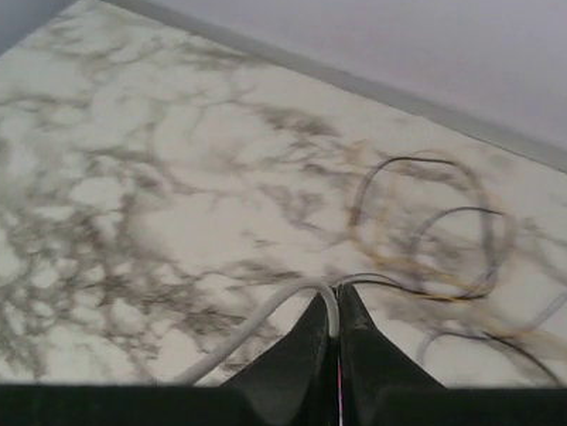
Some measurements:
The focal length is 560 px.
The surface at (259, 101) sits 616mm from the camera.
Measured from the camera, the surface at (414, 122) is 571mm away.
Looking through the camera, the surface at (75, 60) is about 693mm away.
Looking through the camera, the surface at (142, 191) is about 557mm away.
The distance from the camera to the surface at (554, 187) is 503mm.
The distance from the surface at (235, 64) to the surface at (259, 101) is 70mm.
